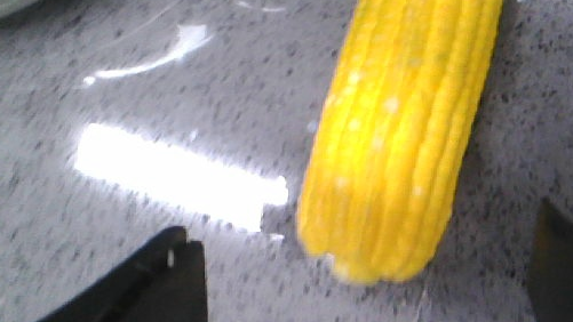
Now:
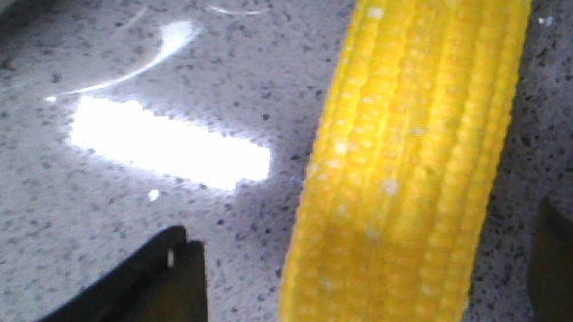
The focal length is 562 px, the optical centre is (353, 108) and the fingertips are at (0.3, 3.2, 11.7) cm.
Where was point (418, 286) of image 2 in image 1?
[411, 187]
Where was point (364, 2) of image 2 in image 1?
out of view
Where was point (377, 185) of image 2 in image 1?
[382, 104]
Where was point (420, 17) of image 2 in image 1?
out of view
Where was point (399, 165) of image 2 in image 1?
[399, 88]
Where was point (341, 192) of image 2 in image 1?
[353, 111]
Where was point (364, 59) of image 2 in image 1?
[374, 10]
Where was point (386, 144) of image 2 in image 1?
[390, 71]
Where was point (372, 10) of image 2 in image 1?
out of view
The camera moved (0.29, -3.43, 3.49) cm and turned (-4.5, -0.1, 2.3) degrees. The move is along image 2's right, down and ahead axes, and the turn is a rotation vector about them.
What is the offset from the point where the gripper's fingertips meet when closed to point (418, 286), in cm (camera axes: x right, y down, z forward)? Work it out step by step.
In image 1: (411, 187)
Lens distortion: small
Corrected for the turn = (411, 187) rotated by (4.5, 0.1, -2.3) degrees = (414, 140)
Disparity in y = 140 − 286 = -146 px
Pixels from centre = 140 − 108 = 32 px
Depth = (focal length × move down − pixels from centre × move ahead) ÷ disparity = (562 × (-3.43) − 32 × 3.49) ÷ (-146) = (-1927.66 − 111.68) ÷ (-146) = -2039.34 ÷ (-146) = 14.0 cm
Right of the camera = (x − centre x) × depth ÷ focal length = (418 − 353) × 14.0 ÷ 562 = 1.6 cm
Down from the camera = (y − centre y) × depth ÷ focal length = (286 − 108) × 14.0 ÷ 562 = 4.4 cm
Offset = (right, down, depth) − fingertips = (1.6, 4.4, 14.0) − (0.3, 3.2, 11.7) = (1.3, 1.2, 2.3) cm
If I closed now, would that point be between the fingertips? no
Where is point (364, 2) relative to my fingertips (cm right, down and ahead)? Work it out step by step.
In image 1: out of view, so can't triangulate
Depth by eye ≈ 15.0 cm
Right of the camera = (x − centre x) × depth ÷ focal length = (364 − 353) × 15.0 ÷ 562 = 0.3 cm
Down from the camera = (y − centre y) × depth ÷ focal length = (2 − 108) × 15.0 ÷ 562 = -2.8 cm
Offset = (right, down, depth) − fingertips = (0.3, -2.8, 15.0) − (0.3, 3.2, 11.7) = (0.0, -6.0, 3.3) cm
If I closed now, would that point be between the fingertips? no
